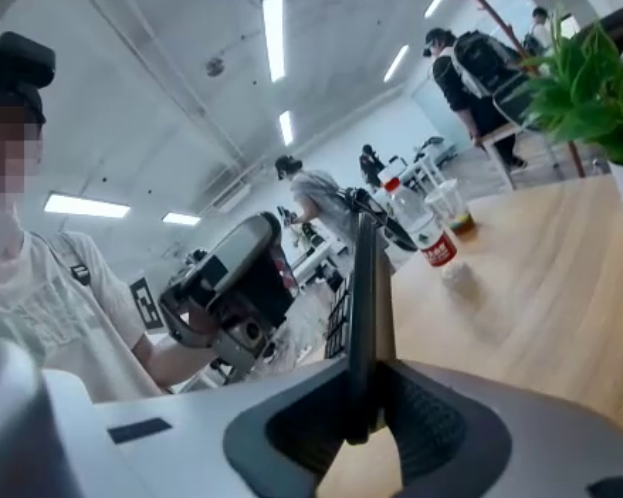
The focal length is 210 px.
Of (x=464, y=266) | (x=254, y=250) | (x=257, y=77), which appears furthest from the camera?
(x=257, y=77)

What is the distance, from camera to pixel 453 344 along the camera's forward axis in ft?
0.821

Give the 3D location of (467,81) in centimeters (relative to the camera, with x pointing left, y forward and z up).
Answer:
(-90.8, 92.7, 109.9)

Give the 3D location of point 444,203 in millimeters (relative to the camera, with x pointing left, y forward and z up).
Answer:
(-314, 444, 114)

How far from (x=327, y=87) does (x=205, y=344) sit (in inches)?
251.11

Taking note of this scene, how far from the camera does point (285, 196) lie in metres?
5.718

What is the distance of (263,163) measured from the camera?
5.500m

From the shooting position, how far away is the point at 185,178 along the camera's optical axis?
447.8cm

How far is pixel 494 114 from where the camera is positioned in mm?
971

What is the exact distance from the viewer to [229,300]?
8.59 inches

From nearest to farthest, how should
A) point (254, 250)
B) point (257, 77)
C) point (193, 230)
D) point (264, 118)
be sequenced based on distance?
1. point (254, 250)
2. point (257, 77)
3. point (264, 118)
4. point (193, 230)

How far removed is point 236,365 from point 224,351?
0.062 ft

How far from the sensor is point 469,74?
2.879 ft

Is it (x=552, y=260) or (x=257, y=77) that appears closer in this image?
(x=552, y=260)

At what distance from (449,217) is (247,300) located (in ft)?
1.583

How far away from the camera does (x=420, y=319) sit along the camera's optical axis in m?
0.352

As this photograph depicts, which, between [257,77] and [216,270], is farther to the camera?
[257,77]

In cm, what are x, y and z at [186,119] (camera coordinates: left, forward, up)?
(189.9, 284.1, 183.9)

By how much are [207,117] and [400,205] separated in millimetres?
3990

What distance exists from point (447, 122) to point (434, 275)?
21.897ft

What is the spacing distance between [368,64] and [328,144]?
8.165 ft

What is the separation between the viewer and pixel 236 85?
10.881 ft

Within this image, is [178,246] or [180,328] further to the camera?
[178,246]
